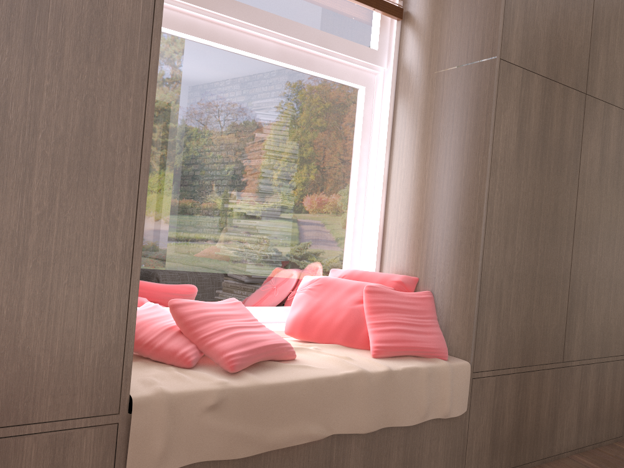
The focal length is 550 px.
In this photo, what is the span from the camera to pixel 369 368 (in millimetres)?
2017

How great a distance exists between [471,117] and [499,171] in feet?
0.85

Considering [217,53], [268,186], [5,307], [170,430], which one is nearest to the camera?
[5,307]

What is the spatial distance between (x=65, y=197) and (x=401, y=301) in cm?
146

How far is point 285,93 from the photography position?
8.38 ft

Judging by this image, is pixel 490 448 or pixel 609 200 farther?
pixel 609 200

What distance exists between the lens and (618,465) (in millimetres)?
2702

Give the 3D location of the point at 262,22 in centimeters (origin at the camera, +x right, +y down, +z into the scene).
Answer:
(-21, -91, 238)

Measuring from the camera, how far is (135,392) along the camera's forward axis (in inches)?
59.5

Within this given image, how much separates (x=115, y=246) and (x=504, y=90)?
1.72 metres

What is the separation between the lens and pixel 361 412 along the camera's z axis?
1.93m

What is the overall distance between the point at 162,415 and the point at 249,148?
130 centimetres

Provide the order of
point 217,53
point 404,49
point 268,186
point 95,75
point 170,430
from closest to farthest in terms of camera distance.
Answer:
point 95,75, point 170,430, point 217,53, point 268,186, point 404,49

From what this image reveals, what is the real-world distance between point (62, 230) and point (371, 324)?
1312 mm

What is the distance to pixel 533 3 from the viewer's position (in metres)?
2.42

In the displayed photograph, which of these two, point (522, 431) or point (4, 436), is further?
point (522, 431)

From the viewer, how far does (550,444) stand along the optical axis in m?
2.67

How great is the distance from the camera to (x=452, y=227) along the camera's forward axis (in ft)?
7.94

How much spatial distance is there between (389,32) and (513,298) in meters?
1.44

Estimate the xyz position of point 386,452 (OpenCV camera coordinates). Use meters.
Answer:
(0.28, 0.81, 2.04)

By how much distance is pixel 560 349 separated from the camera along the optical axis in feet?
8.78

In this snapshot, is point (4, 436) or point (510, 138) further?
point (510, 138)

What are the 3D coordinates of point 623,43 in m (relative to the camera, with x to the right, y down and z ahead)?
(1.63, -0.99, 2.88)
